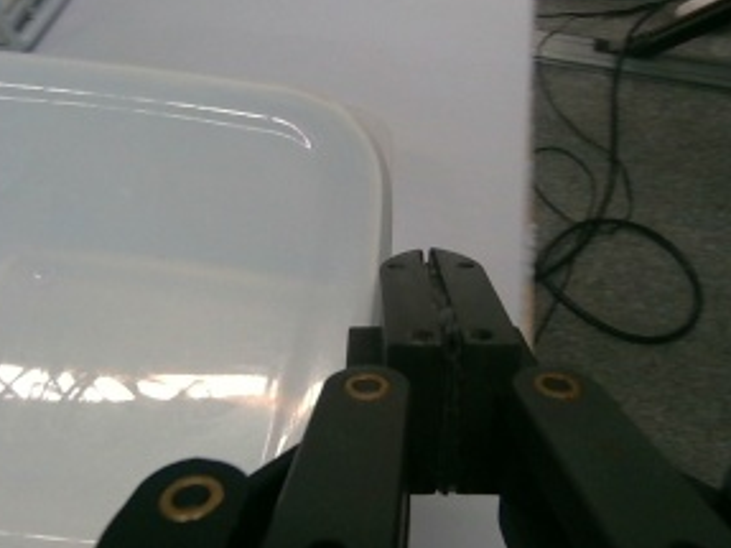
The camera sees the spot at (x=706, y=184) at a depth of 91 cm.
Given the spot at (x=67, y=358) and the spot at (x=408, y=36), the farther one from the lens is the spot at (x=408, y=36).
From where the picture was taken, the spot at (x=424, y=500) is about 15 cm away.
